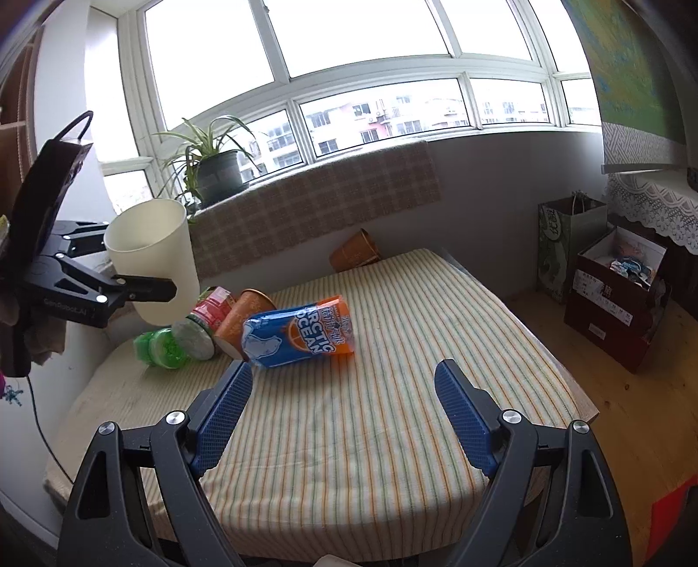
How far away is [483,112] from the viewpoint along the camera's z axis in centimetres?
104.7

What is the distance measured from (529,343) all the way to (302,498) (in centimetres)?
25.1

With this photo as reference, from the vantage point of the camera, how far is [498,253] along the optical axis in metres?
0.565

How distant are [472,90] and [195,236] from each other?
141.0 cm

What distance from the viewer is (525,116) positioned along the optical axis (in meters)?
1.055

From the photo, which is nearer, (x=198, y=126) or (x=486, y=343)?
(x=486, y=343)

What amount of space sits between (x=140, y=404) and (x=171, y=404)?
0.081 meters

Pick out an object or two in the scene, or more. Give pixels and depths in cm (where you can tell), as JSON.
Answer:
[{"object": "plant", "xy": [214, 165], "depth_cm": 53.0}, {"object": "red can", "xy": [212, 307], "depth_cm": 35.9}, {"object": "striped table", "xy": [393, 392], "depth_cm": 23.4}, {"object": "blue-orange Arctic Ocean pouch", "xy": [301, 333], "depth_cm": 27.6}, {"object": "brown cup", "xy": [356, 251], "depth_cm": 48.0}, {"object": "orange paper cup", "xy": [240, 318]}]

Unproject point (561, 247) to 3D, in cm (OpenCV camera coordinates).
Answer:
(51.8, -10.2, 47.9)

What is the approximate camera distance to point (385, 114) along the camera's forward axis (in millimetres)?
1062

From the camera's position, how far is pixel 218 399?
82mm

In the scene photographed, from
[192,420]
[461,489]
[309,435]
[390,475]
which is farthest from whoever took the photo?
[309,435]

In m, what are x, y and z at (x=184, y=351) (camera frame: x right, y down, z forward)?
(-0.248, 0.095, 0.357)

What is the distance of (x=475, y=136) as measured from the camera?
1.437ft

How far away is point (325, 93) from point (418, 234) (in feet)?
3.023

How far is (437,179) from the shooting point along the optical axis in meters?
0.463

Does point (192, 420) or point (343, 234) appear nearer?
point (192, 420)

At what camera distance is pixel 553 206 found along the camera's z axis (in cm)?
51.3
